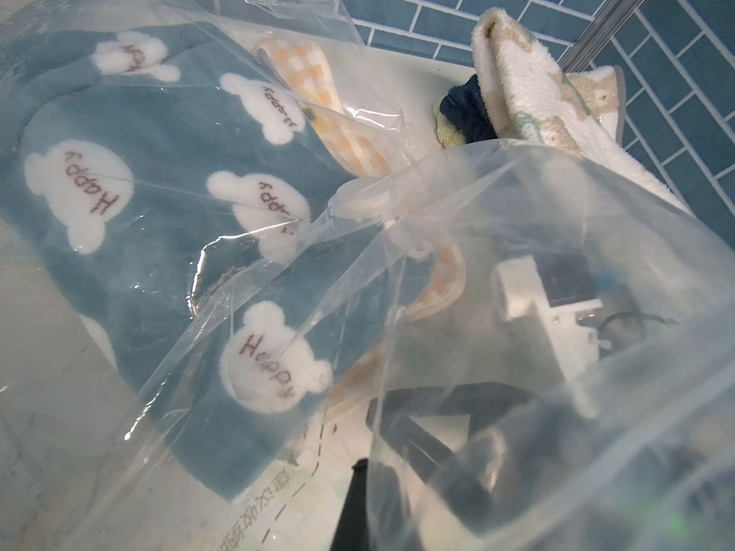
Q1. In terms of distance from the camera, does the point at (641,46) exceed the point at (342,490)?
A. Yes
B. No
A1. A. Yes

Q2. I want the one farther from the camera, the point at (85,333) or the point at (582,108).
A. the point at (85,333)
B. the point at (582,108)
A2. B. the point at (582,108)

Q3. the depth at the point at (31,379)?
A. 14.8 inches
B. 7.7 inches
A3. B. 7.7 inches

Q4. Camera distance of the point at (62,88)?
A. 5.0 inches
B. 11.6 inches
C. 7.6 inches
D. 3.3 inches
A4. C. 7.6 inches

Q5. what's the real distance the point at (641,46) to the point at (31,379)
A. 15.7 inches
B. 33.8 inches
A5. B. 33.8 inches

